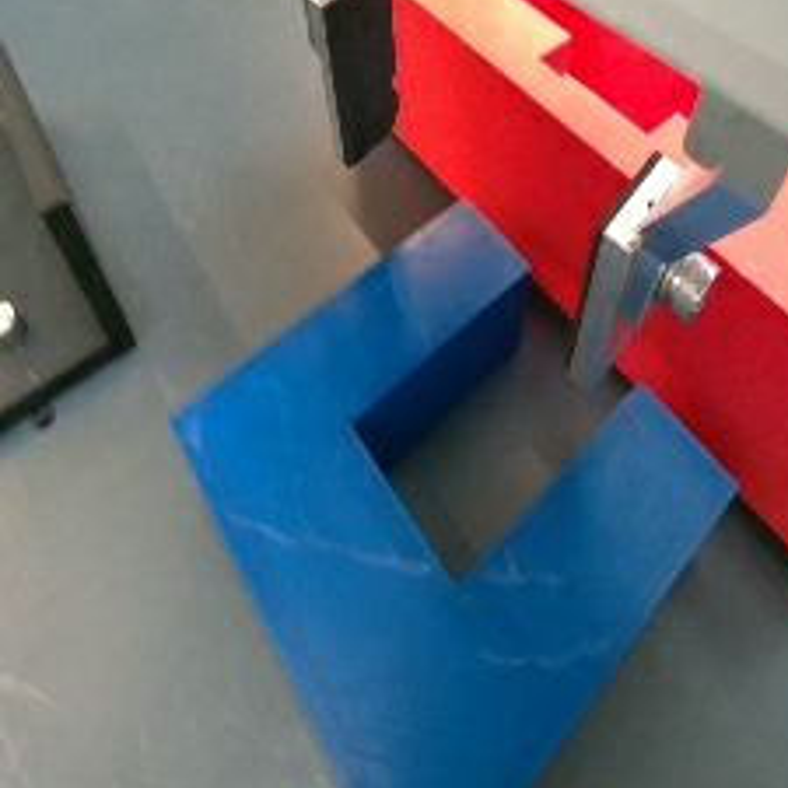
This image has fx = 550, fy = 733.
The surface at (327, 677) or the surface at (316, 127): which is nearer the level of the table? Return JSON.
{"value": "surface at (316, 127)"}
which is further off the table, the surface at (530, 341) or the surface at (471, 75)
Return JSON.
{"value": "surface at (471, 75)"}
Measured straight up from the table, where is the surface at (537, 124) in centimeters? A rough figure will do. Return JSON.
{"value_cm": 5}
